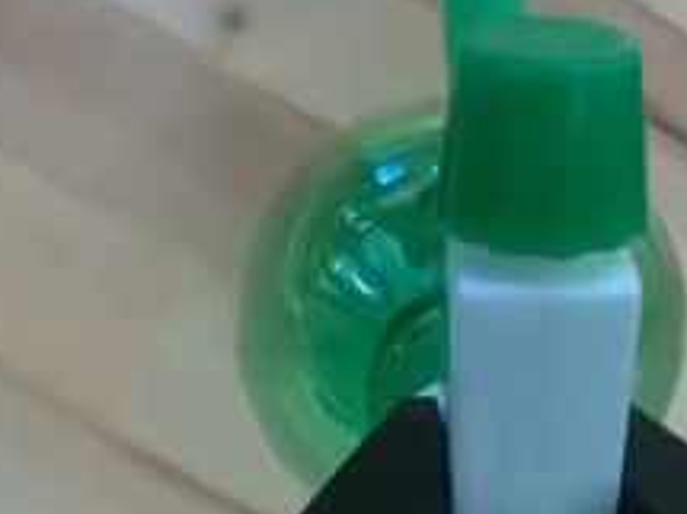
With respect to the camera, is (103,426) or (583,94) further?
(103,426)

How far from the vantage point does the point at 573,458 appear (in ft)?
0.267

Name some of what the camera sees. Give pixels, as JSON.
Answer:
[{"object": "green spray bottle", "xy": [372, 314]}]

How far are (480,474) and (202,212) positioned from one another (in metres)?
0.173

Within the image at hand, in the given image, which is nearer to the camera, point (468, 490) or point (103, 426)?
point (468, 490)

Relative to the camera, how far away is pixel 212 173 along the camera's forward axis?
0.246 m

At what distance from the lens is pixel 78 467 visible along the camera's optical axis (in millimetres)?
263

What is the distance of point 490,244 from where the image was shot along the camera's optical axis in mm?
78

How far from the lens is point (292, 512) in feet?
0.867

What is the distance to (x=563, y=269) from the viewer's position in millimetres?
77

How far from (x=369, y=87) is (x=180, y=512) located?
0.116 metres

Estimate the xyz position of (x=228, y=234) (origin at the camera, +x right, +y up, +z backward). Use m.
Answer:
(-0.026, 0.005, -0.249)

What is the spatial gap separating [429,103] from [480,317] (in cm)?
16.9

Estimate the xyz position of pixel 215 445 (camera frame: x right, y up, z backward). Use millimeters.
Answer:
(-31, -47, -261)

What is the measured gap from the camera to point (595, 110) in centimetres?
7.3

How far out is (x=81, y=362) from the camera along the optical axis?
0.257 m

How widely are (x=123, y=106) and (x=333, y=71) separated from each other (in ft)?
0.160
